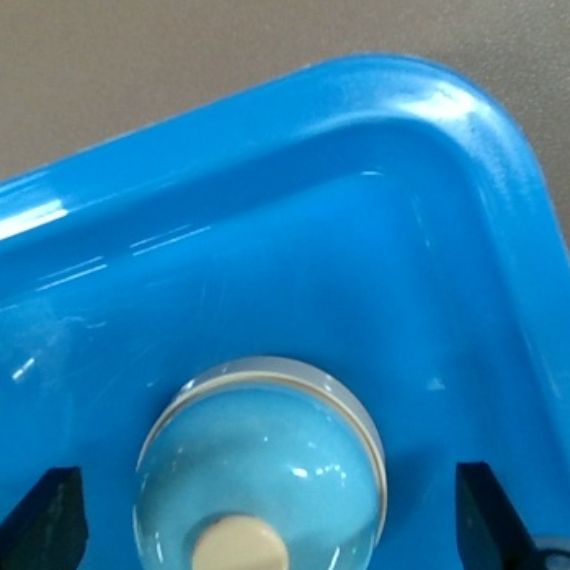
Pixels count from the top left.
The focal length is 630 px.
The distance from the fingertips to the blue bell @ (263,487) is 3.1 cm.
